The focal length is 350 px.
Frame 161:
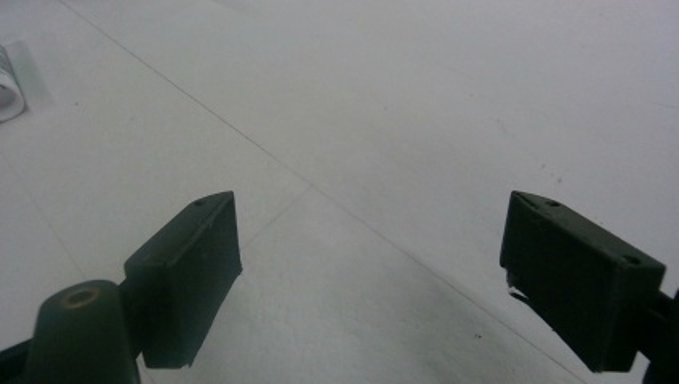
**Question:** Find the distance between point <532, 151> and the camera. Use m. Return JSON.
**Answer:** {"value_m": 0.162}

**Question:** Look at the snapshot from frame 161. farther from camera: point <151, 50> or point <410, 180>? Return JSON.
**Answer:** {"value": "point <151, 50>"}

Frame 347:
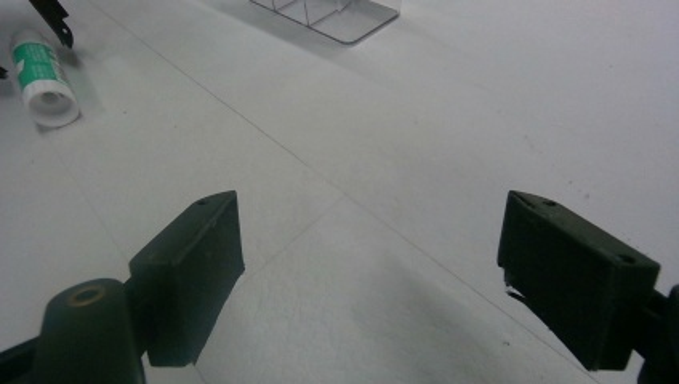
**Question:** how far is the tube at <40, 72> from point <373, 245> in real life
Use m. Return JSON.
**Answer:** {"value_m": 0.231}

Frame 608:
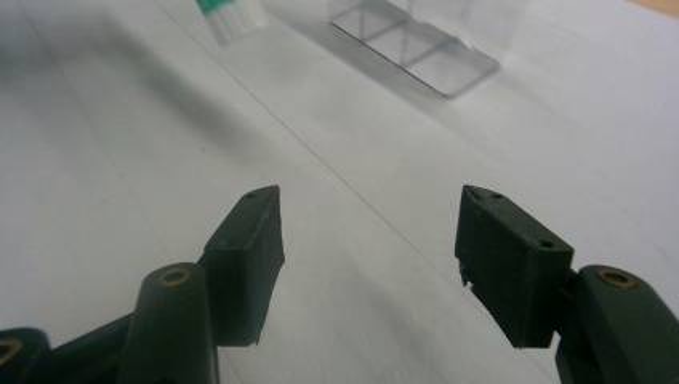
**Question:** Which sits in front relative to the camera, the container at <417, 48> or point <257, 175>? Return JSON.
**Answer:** {"value": "point <257, 175>"}

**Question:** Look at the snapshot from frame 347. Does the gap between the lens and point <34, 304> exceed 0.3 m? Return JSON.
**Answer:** {"value": false}

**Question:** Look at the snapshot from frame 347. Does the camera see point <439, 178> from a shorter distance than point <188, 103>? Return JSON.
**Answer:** {"value": true}

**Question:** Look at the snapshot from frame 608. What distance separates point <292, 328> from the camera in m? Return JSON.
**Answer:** {"value_m": 0.146}

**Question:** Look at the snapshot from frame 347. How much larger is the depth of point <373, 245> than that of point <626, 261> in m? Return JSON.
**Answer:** {"value_m": 0.088}

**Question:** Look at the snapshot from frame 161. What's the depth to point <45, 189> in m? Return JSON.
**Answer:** {"value_m": 0.170}

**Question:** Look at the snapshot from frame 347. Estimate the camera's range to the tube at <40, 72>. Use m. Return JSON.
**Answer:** {"value_m": 0.214}

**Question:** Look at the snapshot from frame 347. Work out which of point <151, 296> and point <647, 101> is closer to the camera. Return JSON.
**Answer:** {"value": "point <151, 296>"}

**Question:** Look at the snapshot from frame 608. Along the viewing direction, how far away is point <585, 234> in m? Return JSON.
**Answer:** {"value_m": 0.168}

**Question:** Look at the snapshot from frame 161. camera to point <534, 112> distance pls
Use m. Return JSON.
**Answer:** {"value_m": 0.176}

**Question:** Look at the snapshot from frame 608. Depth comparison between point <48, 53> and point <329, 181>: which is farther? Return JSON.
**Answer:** {"value": "point <48, 53>"}

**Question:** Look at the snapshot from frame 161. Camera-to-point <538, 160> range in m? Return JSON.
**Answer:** {"value_m": 0.159}

